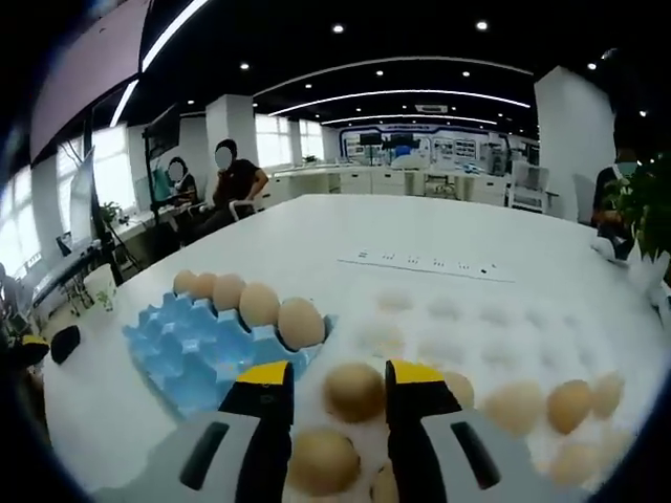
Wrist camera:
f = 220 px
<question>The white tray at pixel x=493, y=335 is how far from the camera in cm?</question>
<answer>Roughly 14.8 cm.</answer>
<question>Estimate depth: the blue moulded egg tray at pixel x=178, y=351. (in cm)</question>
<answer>Roughly 14.7 cm.</answer>
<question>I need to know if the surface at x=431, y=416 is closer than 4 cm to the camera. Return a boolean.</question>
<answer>False</answer>
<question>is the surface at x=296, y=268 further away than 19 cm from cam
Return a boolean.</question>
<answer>True</answer>
